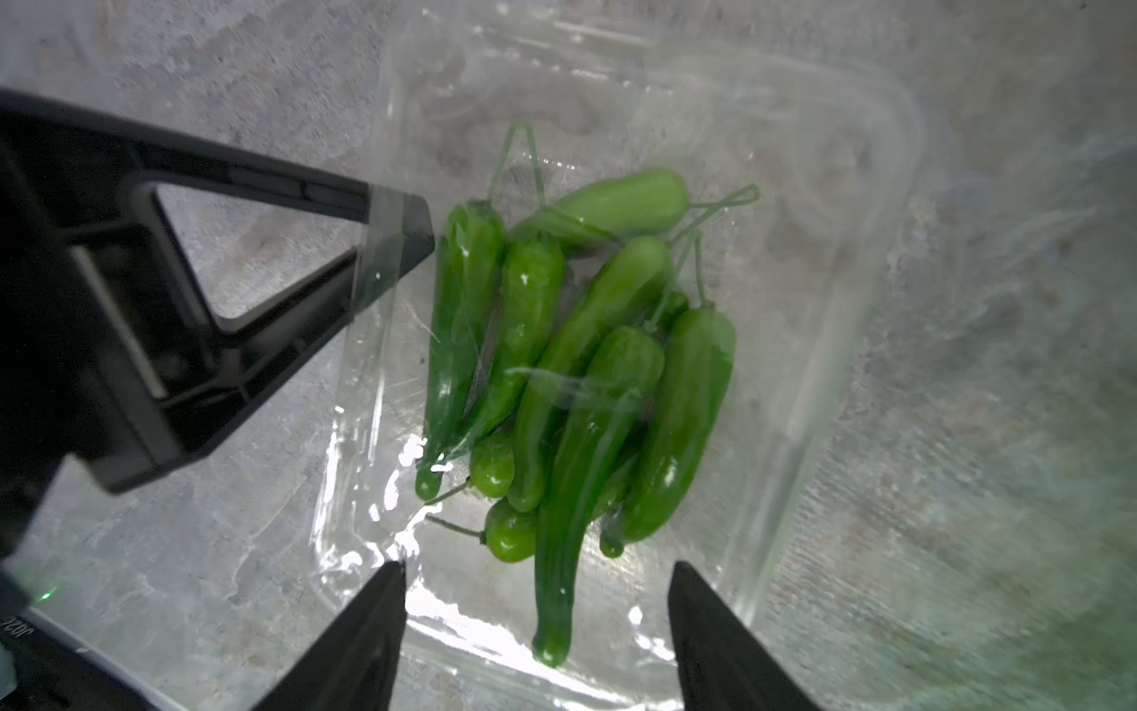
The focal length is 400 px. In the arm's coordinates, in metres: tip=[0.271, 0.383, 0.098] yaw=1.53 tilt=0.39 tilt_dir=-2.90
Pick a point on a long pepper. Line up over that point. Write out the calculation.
Long pepper: at (572, 491)
Going straight down, the gripper lands at: (562, 512)
Offset right in the image: about 0.003 m
Offset up in the image: about 0.006 m
Image right, in the arm's axes = (cos(yaw), sin(yaw)) = (cos(1.53), sin(1.53)) = (0.041, 0.999)
Image up, in the arm's axes = (-sin(yaw), cos(yaw)) = (-0.999, 0.041)
Move = offset right * image right + offset up * image up = 0.003 * (0.041, 0.999) + 0.006 * (-0.999, 0.041) = (-0.006, 0.003) m
Target = tip + move = (0.271, 0.383) + (-0.006, 0.003) = (0.265, 0.386) m
Distance to move = sqrt((-0.006)^2 + 0.003^2) = 0.007 m
Already lined up (within 0.02 m)? 0.007 < 0.02, so yes
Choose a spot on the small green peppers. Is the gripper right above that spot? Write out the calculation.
Small green peppers: at (553, 344)
Going straight down, the gripper lands at: (562, 512)
Offset right in the image: about -0.004 m
Offset up in the image: about 0.050 m
Image right, in the arm's axes = (cos(yaw), sin(yaw)) = (cos(1.53), sin(1.53)) = (0.041, 0.999)
Image up, in the arm's axes = (-sin(yaw), cos(yaw)) = (-0.999, 0.041)
Move = offset right * image right + offset up * image up = -0.004 * (0.041, 0.999) + 0.050 * (-0.999, 0.041) = (-0.050, -0.002) m
Target = tip + move = (0.271, 0.383) + (-0.050, -0.002) = (0.221, 0.381) m
Distance to move = sqrt((-0.050)^2 + (-0.002)^2) = 0.050 m
Lined up (within 0.02 m)? 0.050 >= 0.02, so no
